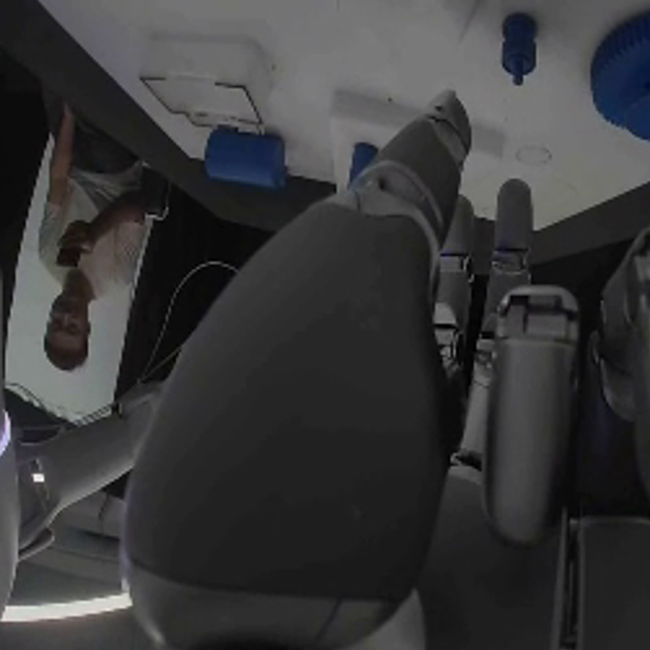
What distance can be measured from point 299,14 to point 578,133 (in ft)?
0.53

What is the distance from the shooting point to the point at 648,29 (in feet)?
0.22

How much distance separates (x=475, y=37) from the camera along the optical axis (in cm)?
11.7

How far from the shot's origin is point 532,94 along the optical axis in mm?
137

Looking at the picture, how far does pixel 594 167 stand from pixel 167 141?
0.40 metres

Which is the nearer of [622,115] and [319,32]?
[622,115]

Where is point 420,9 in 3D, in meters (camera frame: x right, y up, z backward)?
(0.033, 0.093, -0.105)

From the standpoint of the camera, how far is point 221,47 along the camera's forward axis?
0.16 metres

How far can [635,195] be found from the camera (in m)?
0.19

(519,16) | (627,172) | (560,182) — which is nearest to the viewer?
(519,16)

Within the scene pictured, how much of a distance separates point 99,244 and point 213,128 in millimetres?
1245

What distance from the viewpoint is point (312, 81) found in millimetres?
183

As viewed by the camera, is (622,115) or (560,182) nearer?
(622,115)

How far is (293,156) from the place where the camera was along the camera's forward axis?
0.991 ft

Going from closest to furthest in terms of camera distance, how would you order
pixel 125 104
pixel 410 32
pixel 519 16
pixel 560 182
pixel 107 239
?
pixel 519 16 < pixel 410 32 < pixel 560 182 < pixel 125 104 < pixel 107 239

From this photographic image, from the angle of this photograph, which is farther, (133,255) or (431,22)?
(133,255)

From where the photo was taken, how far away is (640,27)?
0.230 ft

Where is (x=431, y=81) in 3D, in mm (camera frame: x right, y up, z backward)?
(52, 98, -155)

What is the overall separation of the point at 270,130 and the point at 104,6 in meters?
0.14

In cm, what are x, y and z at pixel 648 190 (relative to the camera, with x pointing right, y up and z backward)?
(23.3, 7.1, -17.7)

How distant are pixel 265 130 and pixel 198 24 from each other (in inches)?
4.40

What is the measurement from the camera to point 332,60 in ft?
0.53

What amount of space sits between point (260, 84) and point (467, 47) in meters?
0.11
